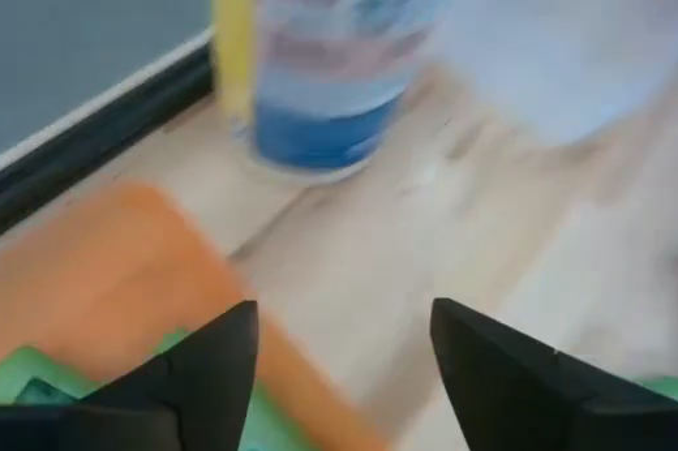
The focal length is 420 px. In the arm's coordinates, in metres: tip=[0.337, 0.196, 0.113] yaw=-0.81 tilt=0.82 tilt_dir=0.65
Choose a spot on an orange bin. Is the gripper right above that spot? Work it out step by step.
Orange bin: at (88, 287)
Going straight down, the gripper lands at: (305, 380)
Error right in the picture ≈ -0.115 m
Error up in the picture ≈ 0.045 m
Picture right, in the arm's axes = (cos(yaw), sin(yaw)) = (cos(-0.81), sin(-0.81)) = (0.689, -0.724)
Picture up, in the arm's axes = (-sin(yaw), cos(yaw)) = (0.724, 0.689)
Move = error right × picture right + error up × picture up = -0.115 × (0.689, -0.724) + 0.045 × (0.724, 0.689) = (-0.047, 0.114) m
Goal = tip + move = (0.337, 0.196) + (-0.047, 0.114) = (0.290, 0.310) m
Distance to move = √((-0.047)² + 0.114²) = 0.123 m
Lined up (within 0.02 m)? 0.123 ≥ 0.02, so no
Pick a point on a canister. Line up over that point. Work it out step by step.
Canister: at (329, 78)
Going straight down, the gripper lands at: (305, 380)
Error right in the picture ≈ 0.001 m
Error up in the picture ≈ 0.110 m
Picture right, in the arm's axes = (cos(yaw), sin(yaw)) = (cos(-0.81), sin(-0.81)) = (0.689, -0.724)
Picture up, in the arm's axes = (-sin(yaw), cos(yaw)) = (0.724, 0.689)
Move = error right × picture right + error up × picture up = 0.001 × (0.689, -0.724) + 0.110 × (0.724, 0.689) = (0.080, 0.075) m
Goal = tip + move = (0.337, 0.196) + (0.080, 0.075) = (0.417, 0.271) m
Distance to move = √(0.080² + 0.075²) = 0.110 m
Lined up before moving (within 0.02 m)? 0.110 ≥ 0.02, so no
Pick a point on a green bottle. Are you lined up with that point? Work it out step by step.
Green bottle: at (47, 383)
Going straight down, the gripper lands at: (305, 380)
Error right in the picture ≈ -0.109 m
Error up in the picture ≈ -0.008 m
Picture right, in the arm's axes = (cos(yaw), sin(yaw)) = (cos(-0.81), sin(-0.81)) = (0.689, -0.724)
Picture up, in the arm's axes = (-sin(yaw), cos(yaw)) = (0.724, 0.689)
Move = error right × picture right + error up × picture up = -0.109 × (0.689, -0.724) + (-0.008) × (0.724, 0.689) = (-0.081, 0.073) m
Goal = tip + move = (0.337, 0.196) + (-0.081, 0.073) = (0.256, 0.269) m
Distance to move = √((-0.081)² + 0.073²) = 0.109 m
Lined up (within 0.02 m)? 0.109 ≥ 0.02, so no
